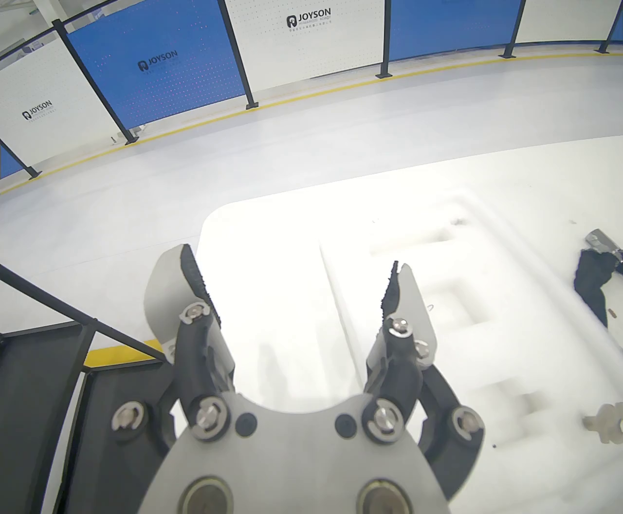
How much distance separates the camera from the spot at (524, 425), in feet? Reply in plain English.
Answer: Roughly 0.6 feet from the viewpoint.
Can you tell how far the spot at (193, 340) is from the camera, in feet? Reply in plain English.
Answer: It's roughly 0.3 feet from the lens.
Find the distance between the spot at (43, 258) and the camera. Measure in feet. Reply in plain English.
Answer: 4.7 feet from the camera.
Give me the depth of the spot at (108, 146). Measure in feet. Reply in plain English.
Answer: Estimated at 7.6 feet.
